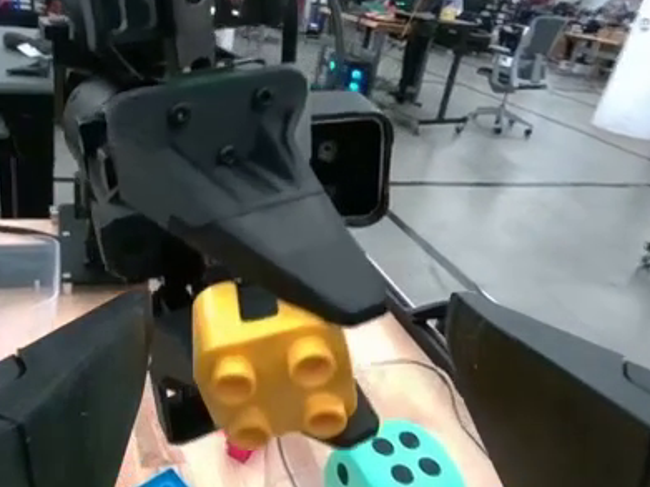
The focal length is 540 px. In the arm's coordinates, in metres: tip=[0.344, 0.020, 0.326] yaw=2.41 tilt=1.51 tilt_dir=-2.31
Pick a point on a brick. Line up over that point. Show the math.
Brick: pixel (268, 354)
Where the gripper would land: (303, 314)
Gap right in the image ≈ -0.006 m
Gap up in the image ≈ -0.004 m
Image right, in the arm's axes = (cos(yaw), sin(yaw)) = (cos(2.41), sin(2.41)) = (-0.744, 0.668)
Image up, in the arm's axes = (-sin(yaw), cos(yaw)) = (-0.668, -0.744)
Move = gap right × image right + gap up × image up = -0.006 × (-0.744, 0.668) + (-0.004) × (-0.668, -0.744) = (0.007, -0.001) m
Goal = tip + move = (0.344, 0.020) + (0.007, -0.001) = (0.351, 0.019) m
Distance to move = √(0.007² + (-0.001)²) = 0.007 m
Lined up already (within 0.02 m)? 0.007 < 0.02, so yes
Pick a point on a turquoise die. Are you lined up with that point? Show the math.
Turquoise die: pixel (398, 471)
Where the gripper would land: (303, 314)
Gap right in the image ≈ 0.130 m
Gap up in the image ≈ 0.193 m, ignoring height (the point only appears below the landing spot because of the viewpoint)
Image right, in the arm's axes = (cos(yaw), sin(yaw)) = (cos(2.41), sin(2.41)) = (-0.744, 0.668)
Image up, in the arm's axes = (-sin(yaw), cos(yaw)) = (-0.668, -0.744)
Move = gap right × image right + gap up × image up = 0.130 × (-0.744, 0.668) + 0.193 × (-0.668, -0.744) = (-0.226, -0.057) m
Goal = tip + move = (0.344, 0.020) + (-0.226, -0.057) = (0.118, -0.037) m
Distance to move = √((-0.226)² + (-0.057)²) = 0.233 m
Lined up (within 0.02 m)? 0.233 ≥ 0.02, so no
